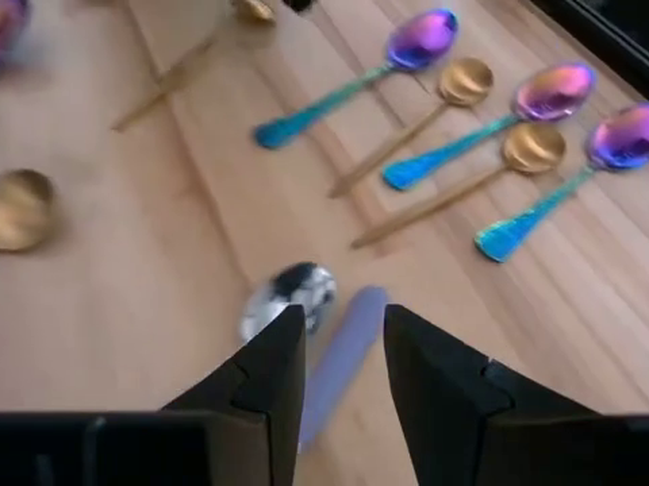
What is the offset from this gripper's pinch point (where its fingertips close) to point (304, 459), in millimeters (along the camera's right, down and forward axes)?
(-15, 70, 69)

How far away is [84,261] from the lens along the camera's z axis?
0.21 meters

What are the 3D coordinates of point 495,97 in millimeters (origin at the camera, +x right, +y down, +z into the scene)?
(135, -115, 351)

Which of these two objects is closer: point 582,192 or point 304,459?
point 304,459

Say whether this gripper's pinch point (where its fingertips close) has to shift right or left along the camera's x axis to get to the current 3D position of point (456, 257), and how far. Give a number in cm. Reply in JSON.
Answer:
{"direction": "right", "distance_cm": 6.8}

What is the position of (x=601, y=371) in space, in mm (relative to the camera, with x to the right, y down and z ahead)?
(143, 67, 229)

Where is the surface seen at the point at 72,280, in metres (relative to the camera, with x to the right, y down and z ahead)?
(-0.119, 0.018, 0.201)

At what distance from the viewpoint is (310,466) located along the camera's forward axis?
0.584ft

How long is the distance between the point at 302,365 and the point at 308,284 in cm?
11.6

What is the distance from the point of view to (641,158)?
1.040 feet

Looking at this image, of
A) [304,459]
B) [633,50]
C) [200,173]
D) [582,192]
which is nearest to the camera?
[304,459]

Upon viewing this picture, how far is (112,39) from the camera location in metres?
0.30

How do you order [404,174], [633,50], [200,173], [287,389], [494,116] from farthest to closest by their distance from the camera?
[633,50] → [494,116] → [404,174] → [200,173] → [287,389]

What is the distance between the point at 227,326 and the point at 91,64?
210 mm

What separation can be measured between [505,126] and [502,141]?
0.02 meters

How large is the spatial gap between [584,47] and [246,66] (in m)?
0.33

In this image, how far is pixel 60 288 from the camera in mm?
198

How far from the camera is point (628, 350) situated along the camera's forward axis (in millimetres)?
240

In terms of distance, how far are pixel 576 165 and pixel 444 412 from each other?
0.31 m

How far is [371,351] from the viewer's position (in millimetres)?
211

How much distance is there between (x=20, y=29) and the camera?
10.46 inches

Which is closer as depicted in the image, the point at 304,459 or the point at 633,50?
the point at 304,459

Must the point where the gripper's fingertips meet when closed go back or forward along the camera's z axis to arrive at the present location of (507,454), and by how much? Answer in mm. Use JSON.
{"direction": "back", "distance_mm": 54}

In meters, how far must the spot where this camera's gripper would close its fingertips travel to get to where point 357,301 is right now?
0.11

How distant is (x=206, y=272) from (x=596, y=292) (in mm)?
222

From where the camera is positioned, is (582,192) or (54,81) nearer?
(54,81)

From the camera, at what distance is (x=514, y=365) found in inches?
8.74
